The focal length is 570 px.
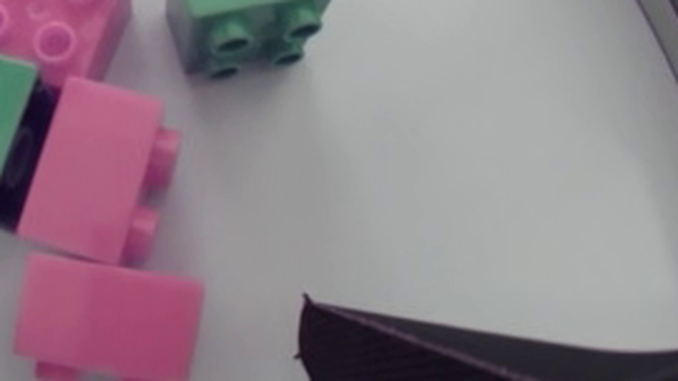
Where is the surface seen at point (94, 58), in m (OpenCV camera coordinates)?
(-0.050, -0.028, 0.109)

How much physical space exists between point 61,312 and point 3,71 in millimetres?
47

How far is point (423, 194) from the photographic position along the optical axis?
0.147 m

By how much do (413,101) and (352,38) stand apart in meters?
0.023

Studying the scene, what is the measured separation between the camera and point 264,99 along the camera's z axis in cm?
13.8

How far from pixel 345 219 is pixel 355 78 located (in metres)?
0.036

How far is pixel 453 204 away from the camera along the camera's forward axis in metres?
0.150

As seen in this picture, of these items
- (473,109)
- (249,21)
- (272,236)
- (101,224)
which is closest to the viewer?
(101,224)

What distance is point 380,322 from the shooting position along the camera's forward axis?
0.090m

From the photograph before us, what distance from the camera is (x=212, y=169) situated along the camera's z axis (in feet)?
0.428

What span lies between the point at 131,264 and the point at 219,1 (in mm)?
54

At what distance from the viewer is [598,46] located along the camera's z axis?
0.180 m

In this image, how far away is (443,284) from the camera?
14.5cm

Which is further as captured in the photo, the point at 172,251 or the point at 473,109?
the point at 473,109

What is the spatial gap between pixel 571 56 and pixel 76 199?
0.156 meters

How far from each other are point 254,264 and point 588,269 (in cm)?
10.3

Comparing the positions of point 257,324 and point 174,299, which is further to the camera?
point 257,324

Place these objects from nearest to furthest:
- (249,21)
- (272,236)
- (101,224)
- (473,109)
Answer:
(101,224), (249,21), (272,236), (473,109)

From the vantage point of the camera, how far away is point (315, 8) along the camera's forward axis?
11.7 centimetres

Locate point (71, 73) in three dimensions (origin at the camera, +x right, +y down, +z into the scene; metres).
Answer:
(-0.053, -0.024, 0.104)

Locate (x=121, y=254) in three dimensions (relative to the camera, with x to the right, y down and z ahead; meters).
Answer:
(-0.037, 0.011, 0.093)

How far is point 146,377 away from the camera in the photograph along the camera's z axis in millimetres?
90

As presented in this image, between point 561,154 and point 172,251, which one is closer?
point 172,251
